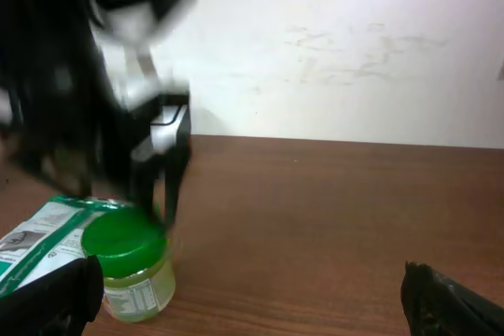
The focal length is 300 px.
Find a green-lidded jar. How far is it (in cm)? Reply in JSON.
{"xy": [123, 239], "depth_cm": 24.1}
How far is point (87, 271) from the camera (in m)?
0.09
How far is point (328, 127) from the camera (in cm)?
58.9
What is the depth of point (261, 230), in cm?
37.5
